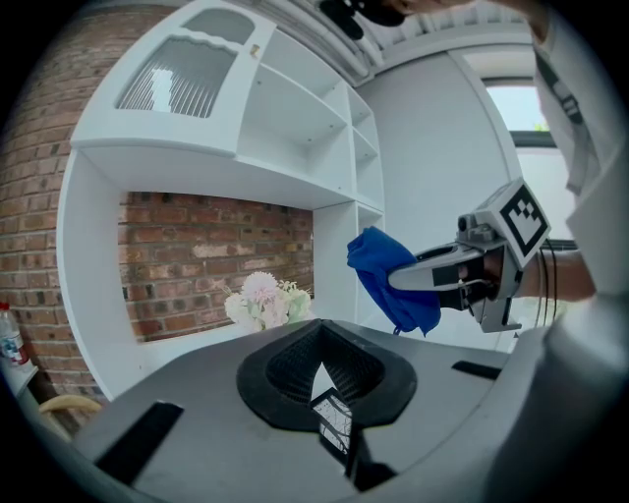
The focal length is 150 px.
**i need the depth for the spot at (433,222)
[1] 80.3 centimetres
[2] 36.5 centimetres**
1

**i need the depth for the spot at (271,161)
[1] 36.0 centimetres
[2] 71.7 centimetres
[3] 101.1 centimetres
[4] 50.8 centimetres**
4

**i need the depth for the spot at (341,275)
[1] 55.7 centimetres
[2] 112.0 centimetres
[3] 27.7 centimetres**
1

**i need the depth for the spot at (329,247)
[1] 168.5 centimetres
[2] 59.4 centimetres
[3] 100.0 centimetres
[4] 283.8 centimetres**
2

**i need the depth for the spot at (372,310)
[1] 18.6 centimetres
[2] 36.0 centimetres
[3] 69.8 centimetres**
3

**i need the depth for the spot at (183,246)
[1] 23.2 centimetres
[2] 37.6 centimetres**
2

